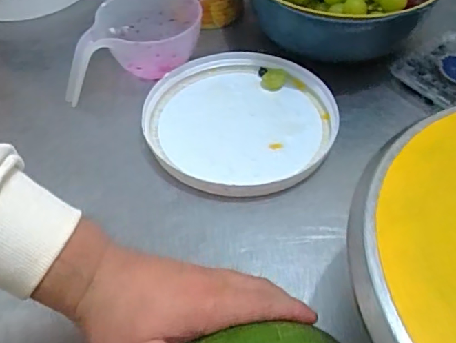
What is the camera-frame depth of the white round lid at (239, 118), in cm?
55.2
